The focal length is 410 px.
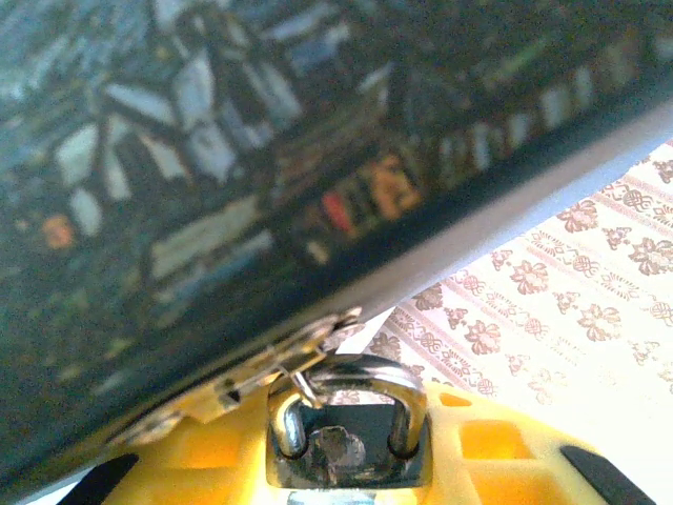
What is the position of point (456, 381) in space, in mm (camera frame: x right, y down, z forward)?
(219, 240, 765)

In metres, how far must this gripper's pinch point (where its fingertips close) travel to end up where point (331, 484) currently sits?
0.024

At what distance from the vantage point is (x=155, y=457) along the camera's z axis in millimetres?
63

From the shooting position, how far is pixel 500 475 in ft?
0.188

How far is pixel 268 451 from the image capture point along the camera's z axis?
7.1cm

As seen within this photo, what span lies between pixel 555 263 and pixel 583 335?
5.18 inches

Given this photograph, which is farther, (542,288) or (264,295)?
(542,288)

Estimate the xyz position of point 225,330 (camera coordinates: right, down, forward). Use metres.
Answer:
(-0.014, 0.009, 0.049)

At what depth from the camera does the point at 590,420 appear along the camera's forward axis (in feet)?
2.176

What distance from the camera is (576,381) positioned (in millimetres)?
684

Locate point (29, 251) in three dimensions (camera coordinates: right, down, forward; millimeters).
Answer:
(-38, 0, 50)

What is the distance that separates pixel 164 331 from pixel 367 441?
4.3 centimetres

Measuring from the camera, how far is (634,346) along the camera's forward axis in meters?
0.662

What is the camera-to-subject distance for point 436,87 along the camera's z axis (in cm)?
4.8

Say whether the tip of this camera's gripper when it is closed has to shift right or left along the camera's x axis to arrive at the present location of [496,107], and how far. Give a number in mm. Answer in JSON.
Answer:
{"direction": "right", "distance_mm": 17}

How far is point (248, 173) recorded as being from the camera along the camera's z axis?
0.048 meters

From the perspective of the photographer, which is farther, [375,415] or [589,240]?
[589,240]

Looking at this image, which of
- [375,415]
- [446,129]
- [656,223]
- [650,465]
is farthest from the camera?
[656,223]

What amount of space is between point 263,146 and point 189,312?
2.1 centimetres

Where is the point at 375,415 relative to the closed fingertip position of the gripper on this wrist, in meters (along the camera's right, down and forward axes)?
(0.005, -0.004, -0.018)

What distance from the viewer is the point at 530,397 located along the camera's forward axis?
2.320ft

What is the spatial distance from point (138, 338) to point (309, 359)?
2.7 centimetres

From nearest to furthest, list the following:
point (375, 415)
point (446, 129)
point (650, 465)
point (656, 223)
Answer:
point (446, 129), point (375, 415), point (650, 465), point (656, 223)

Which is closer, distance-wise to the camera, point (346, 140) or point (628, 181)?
point (346, 140)

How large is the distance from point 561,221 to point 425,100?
80.9 centimetres

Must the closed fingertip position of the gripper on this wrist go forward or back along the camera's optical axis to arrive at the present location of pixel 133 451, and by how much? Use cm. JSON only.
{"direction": "back", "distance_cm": 3.2}

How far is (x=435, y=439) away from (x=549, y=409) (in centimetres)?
74.6
